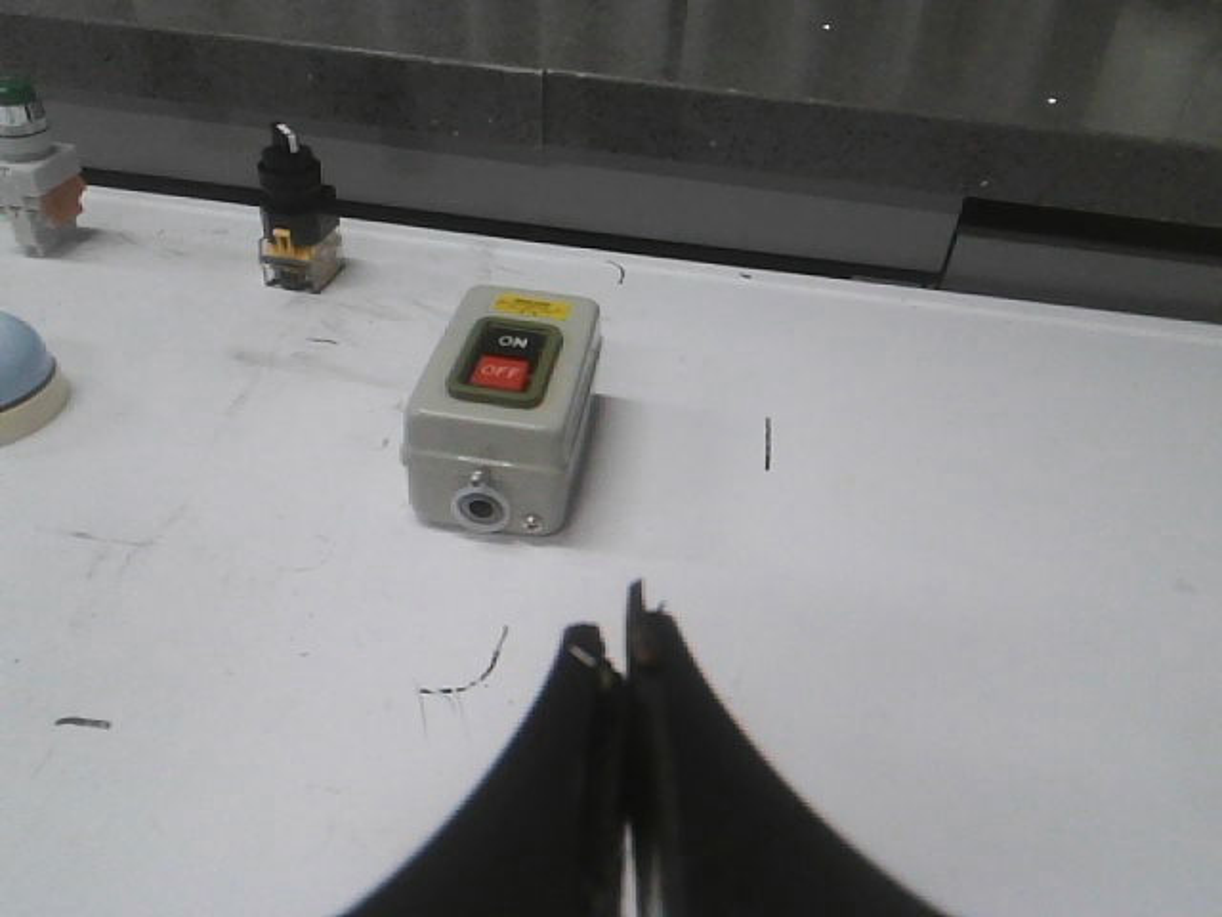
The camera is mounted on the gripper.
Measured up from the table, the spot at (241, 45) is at 9 centimeters.
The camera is 23 centimeters above the table.
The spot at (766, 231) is 2 centimeters above the table.
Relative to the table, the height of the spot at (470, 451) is 4 centimeters.
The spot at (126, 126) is 4 centimeters above the table.
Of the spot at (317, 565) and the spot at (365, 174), the spot at (317, 565) is lower.
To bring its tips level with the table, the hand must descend 14 centimeters.
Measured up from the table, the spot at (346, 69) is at 9 centimeters.
